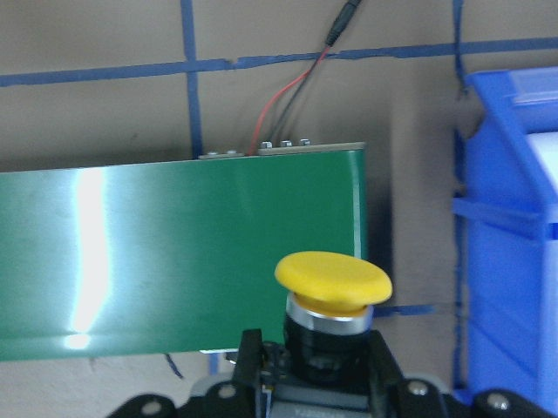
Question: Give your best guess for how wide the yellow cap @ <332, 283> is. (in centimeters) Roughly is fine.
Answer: about 4cm

